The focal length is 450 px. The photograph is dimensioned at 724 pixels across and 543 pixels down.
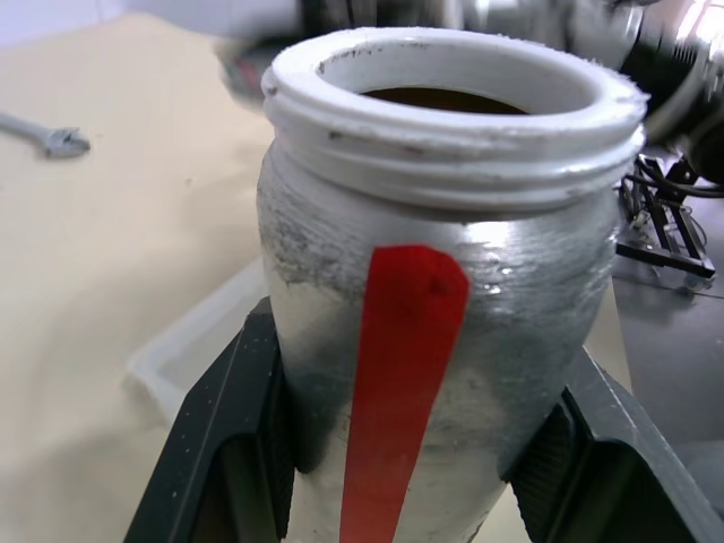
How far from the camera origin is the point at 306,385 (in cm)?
6.1

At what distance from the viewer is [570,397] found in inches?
2.48

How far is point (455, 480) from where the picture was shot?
6.4 cm

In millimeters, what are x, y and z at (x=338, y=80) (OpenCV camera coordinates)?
(-3, -26, 60)

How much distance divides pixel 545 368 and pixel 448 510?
3.0cm

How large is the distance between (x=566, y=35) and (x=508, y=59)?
24.8 centimetres

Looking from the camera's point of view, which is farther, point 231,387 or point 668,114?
point 668,114

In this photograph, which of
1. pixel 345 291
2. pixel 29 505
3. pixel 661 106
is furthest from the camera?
pixel 661 106

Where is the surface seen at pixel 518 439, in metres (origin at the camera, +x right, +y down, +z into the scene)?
(0.022, 0.024, 0.063)

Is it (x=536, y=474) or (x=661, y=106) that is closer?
(x=536, y=474)

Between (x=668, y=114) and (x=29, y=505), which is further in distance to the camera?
(x=668, y=114)

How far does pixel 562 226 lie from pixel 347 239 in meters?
0.026

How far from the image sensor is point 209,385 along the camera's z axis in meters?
0.065

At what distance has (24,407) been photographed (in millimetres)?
213

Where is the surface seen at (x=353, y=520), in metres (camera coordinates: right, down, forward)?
(-0.001, 0.040, 0.072)

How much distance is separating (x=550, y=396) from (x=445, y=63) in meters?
0.049

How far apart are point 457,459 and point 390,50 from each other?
58 millimetres

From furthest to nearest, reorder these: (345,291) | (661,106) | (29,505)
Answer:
1. (661,106)
2. (29,505)
3. (345,291)

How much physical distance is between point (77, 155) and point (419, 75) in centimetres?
42.3

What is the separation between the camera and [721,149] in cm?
29.3

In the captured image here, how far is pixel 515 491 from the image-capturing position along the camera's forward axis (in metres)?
0.074

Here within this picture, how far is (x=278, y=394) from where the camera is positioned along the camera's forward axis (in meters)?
0.065

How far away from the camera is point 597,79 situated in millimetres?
58
